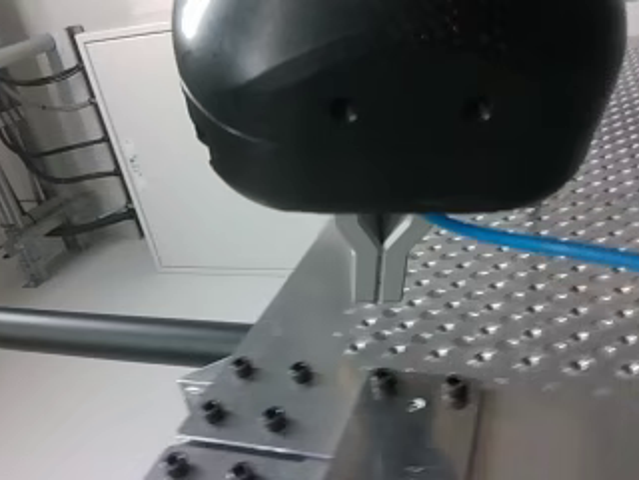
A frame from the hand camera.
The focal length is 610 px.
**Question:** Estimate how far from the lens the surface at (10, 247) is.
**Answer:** Depth: 184.3cm.

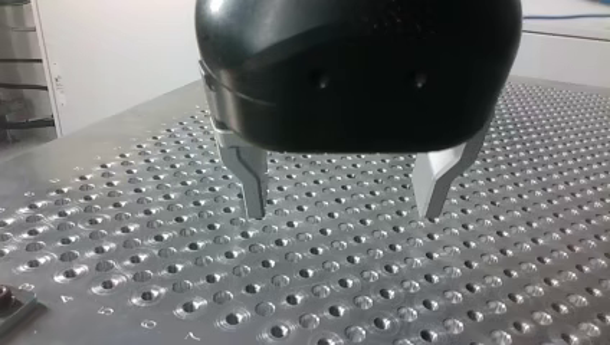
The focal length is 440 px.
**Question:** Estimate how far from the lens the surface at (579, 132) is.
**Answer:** Depth: 46.0cm.

